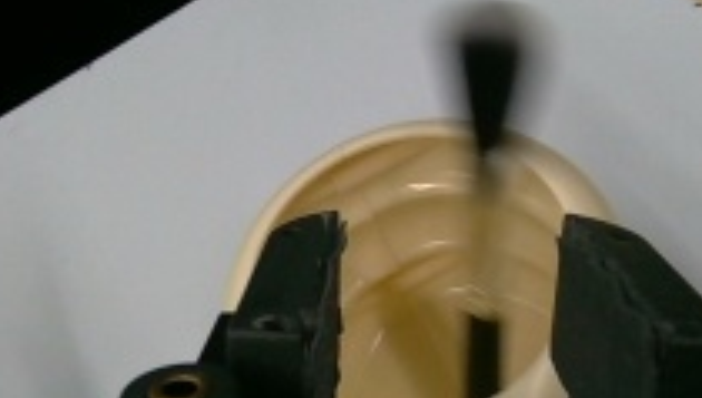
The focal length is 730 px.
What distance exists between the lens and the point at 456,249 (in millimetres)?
225

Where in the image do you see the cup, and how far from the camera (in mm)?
[456,369], 238 mm

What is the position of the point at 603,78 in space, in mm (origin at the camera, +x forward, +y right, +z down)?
(309, 108, -52)

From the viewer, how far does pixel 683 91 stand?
294mm

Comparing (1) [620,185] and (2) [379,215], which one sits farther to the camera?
(1) [620,185]

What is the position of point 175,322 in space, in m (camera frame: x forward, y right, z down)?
(0.303, -0.073, 0.051)

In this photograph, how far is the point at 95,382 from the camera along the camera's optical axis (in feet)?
0.98

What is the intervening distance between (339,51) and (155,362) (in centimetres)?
17.4

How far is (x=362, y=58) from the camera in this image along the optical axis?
1.181 ft

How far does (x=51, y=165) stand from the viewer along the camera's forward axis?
0.38 metres

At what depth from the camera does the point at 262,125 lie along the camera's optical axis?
35.3 cm

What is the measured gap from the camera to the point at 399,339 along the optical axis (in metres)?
0.24

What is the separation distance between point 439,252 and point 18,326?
0.21 metres

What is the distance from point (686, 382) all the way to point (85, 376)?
10.96 inches

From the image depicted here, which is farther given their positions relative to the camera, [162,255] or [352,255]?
[162,255]

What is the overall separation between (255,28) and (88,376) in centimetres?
19.9

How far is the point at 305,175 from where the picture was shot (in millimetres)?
196

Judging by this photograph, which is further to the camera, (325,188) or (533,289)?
(533,289)

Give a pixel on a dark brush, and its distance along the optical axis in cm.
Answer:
(486, 152), 18.9 cm
